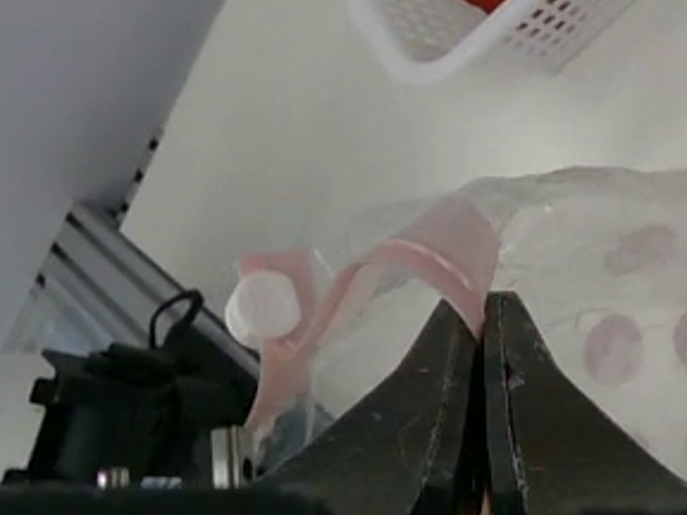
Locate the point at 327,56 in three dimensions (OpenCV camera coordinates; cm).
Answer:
(-1.0, -14.2, 66.2)

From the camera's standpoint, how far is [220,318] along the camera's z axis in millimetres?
689

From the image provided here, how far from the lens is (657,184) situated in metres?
0.453

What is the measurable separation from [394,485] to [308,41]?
628 mm

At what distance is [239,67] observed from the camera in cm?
73.3

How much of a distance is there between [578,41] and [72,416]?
0.333 m

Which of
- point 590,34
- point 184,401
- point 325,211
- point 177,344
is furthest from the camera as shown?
point 177,344

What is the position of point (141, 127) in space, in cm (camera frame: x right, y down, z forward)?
(-17.5, -11.7, 86.4)

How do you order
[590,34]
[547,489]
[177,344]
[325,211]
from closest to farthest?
[547,489], [590,34], [325,211], [177,344]

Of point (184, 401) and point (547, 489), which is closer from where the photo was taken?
point (547, 489)

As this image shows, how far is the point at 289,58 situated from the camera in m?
0.692

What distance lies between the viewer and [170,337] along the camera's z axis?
2.298ft

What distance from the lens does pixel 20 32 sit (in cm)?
76.7

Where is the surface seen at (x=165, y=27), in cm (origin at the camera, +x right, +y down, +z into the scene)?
(-15.1, -20.1, 83.3)

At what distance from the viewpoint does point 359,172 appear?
61.6 cm

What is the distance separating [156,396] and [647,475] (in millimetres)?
491

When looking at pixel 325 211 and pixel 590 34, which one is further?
pixel 325 211

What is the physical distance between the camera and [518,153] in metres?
0.526

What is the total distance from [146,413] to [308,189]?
0.612ft

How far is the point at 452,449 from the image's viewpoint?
8.7 centimetres

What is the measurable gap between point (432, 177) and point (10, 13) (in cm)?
38.8

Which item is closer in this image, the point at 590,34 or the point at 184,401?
the point at 590,34

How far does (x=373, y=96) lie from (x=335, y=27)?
7.5cm
